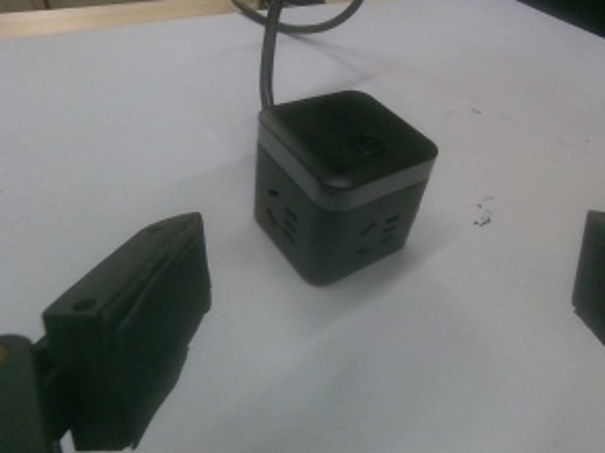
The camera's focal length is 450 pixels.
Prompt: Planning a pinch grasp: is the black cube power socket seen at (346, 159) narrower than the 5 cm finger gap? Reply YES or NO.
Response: NO

